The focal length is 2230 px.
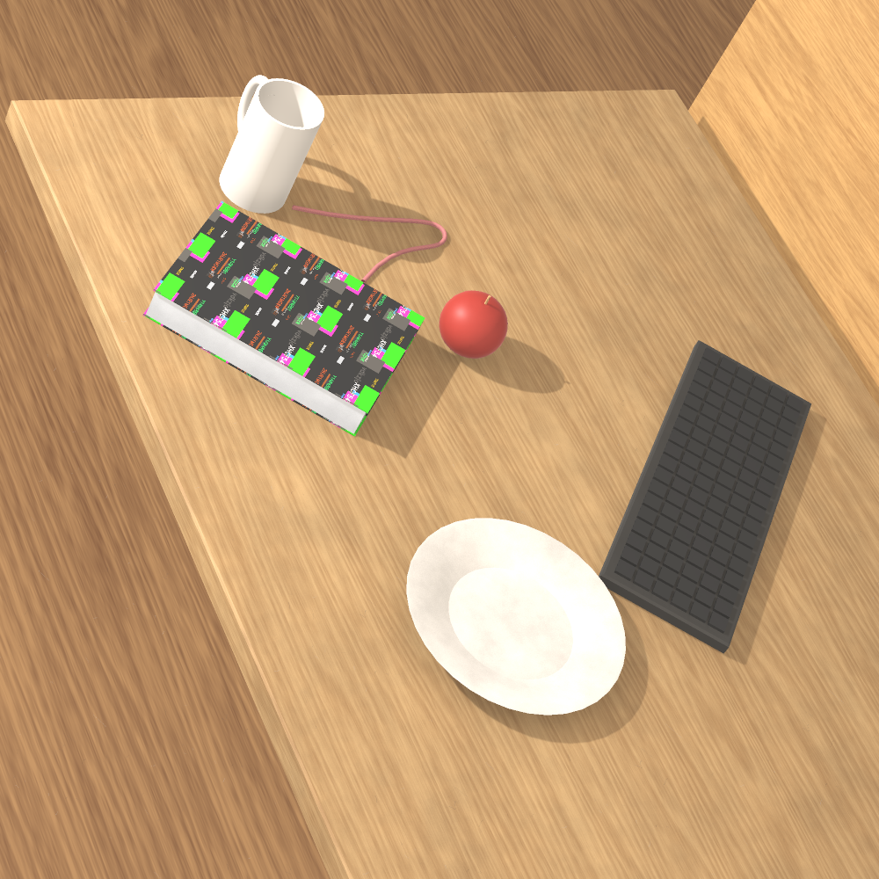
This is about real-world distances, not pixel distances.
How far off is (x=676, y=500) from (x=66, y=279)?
1.42 meters

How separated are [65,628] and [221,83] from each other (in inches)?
45.27

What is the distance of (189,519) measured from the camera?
1855mm

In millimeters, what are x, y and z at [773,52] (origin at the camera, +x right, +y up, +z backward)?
(365, 424, -2443)

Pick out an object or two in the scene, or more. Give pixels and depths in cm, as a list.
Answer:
- plate (516,616): 190.8 cm
- keyboard (707,497): 207.4 cm

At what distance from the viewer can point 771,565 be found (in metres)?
2.07

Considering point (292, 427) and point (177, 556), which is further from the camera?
point (177, 556)

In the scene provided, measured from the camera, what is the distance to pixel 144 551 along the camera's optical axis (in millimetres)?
2959

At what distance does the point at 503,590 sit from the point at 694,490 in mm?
251

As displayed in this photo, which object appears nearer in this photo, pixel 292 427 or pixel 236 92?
pixel 292 427

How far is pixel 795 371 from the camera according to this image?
2.27 m

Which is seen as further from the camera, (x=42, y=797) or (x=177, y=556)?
(x=177, y=556)

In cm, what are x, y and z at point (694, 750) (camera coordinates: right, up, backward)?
(21.7, -26.4, -189.3)

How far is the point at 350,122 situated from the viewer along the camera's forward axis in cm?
225.5

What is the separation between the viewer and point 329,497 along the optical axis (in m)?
1.92

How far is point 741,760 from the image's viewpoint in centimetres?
190.5

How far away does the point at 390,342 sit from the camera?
202.2 cm

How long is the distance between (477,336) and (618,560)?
24.9cm
